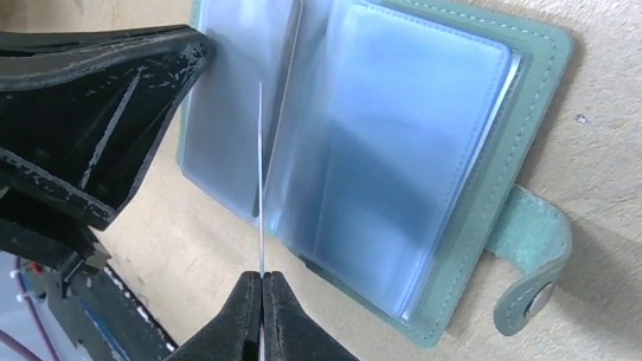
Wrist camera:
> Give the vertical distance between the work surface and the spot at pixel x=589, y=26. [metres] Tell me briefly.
It's 0.000 meters up.
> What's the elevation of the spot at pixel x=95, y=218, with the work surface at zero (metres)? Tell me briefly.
It's 0.074 meters up.
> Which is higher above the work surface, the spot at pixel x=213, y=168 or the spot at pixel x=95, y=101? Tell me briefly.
The spot at pixel x=95, y=101 is higher.
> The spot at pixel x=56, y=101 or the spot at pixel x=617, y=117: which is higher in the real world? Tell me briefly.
The spot at pixel x=56, y=101 is higher.
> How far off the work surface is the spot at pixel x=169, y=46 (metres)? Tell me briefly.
Its height is 0.038 meters.
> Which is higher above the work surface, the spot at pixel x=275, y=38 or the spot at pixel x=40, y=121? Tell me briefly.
It's the spot at pixel x=40, y=121.
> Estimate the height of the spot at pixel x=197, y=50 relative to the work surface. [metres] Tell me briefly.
Its height is 0.025 meters.
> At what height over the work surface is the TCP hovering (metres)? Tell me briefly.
I'd estimate 0.059 meters.
